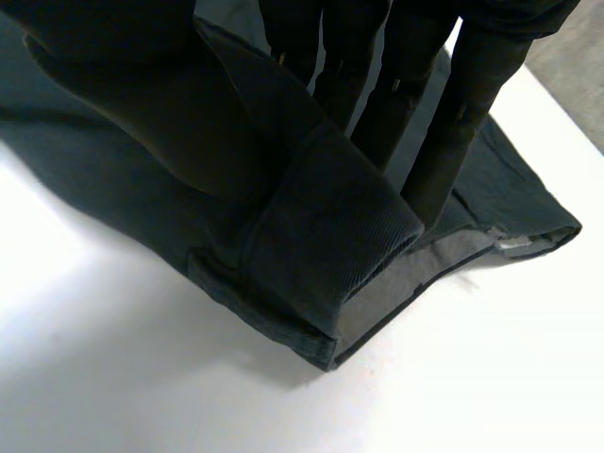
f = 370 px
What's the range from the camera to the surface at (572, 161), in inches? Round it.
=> 21 in.
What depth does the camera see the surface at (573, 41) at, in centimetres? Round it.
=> 57 cm.
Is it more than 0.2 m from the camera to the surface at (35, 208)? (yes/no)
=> Yes.
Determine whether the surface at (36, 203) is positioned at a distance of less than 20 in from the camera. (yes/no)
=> Yes.
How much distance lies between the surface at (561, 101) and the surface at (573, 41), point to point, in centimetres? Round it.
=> 9 cm.
